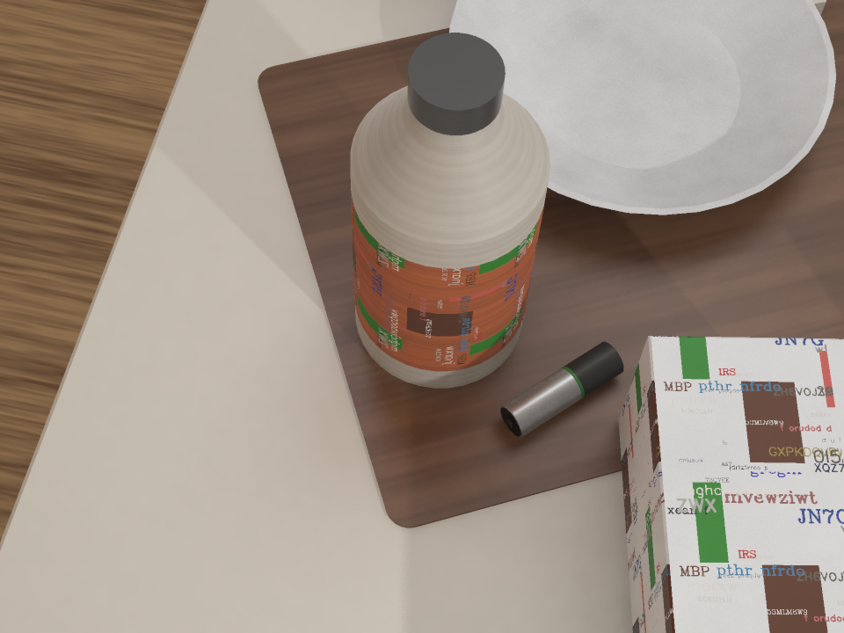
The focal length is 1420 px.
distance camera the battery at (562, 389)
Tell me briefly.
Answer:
Roughly 54.1 cm.
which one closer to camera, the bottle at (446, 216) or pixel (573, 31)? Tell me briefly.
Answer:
The closer one is the bottle at (446, 216).
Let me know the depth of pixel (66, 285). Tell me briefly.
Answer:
130.8 cm from the camera.
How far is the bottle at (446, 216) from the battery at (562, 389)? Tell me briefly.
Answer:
It's about 11.3 cm.
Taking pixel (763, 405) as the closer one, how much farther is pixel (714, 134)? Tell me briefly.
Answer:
13.6 cm, approximately.
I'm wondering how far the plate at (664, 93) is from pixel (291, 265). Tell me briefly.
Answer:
roughly 18.2 cm
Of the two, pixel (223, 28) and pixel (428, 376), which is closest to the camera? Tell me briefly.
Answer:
That's pixel (428, 376).
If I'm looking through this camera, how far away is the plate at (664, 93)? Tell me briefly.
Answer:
I'd estimate 62.2 cm.
